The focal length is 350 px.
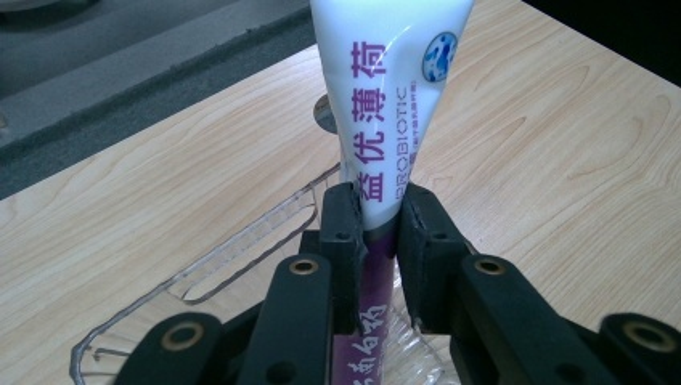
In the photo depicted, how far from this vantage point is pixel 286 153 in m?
0.267

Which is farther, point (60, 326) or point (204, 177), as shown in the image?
point (204, 177)

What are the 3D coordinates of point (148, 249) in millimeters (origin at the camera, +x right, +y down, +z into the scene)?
(-126, 37, 228)

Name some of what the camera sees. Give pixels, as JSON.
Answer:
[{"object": "white toothpaste tube", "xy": [397, 97]}, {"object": "clear plastic cup", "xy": [209, 267]}]

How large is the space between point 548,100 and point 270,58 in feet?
3.649

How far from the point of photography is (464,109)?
290 millimetres

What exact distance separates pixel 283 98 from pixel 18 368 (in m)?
0.243

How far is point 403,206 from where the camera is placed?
9.3cm

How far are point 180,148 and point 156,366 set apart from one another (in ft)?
0.808

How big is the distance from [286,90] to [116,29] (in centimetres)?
139.1

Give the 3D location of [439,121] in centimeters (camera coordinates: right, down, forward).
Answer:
(8.0, -5.8, 28.3)

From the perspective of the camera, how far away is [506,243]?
230 mm

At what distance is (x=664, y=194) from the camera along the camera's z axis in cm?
24.8

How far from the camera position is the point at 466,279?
0.226 feet

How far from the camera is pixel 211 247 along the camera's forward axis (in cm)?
22.9

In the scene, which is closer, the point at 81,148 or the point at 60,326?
the point at 60,326

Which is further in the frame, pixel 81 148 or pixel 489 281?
pixel 81 148

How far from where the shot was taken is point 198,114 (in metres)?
0.287
